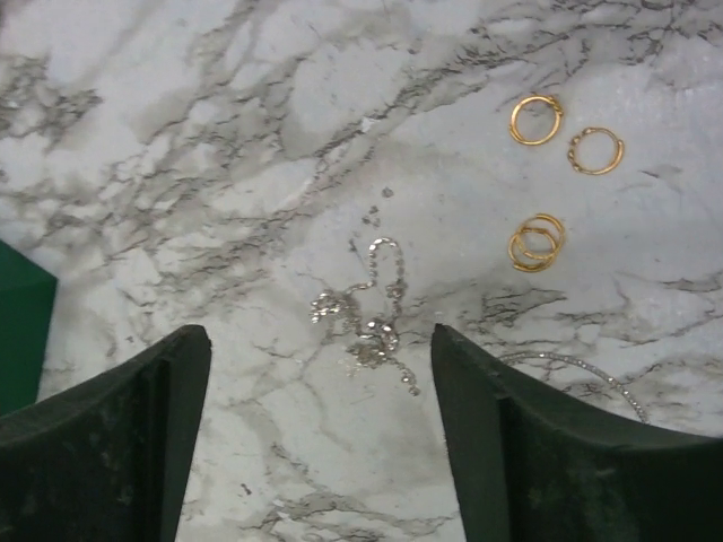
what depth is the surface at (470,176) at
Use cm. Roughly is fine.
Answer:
24
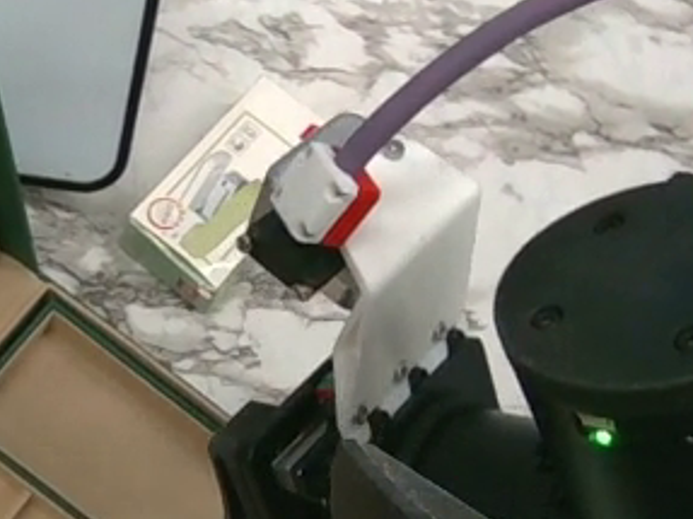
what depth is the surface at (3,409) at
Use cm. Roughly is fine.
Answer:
42
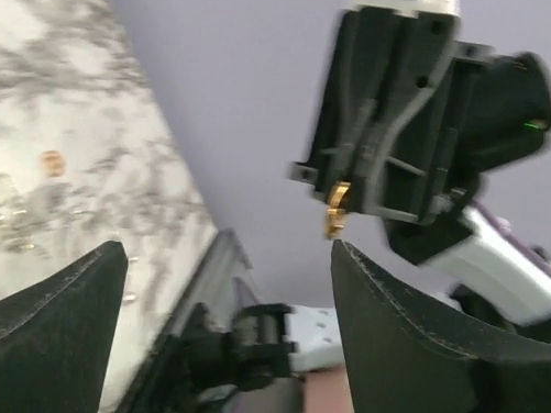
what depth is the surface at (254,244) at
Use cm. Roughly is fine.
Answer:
89
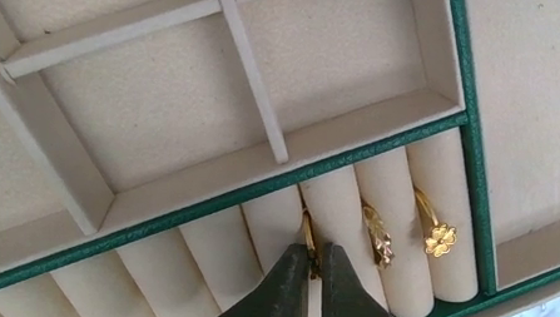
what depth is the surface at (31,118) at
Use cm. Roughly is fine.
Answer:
12
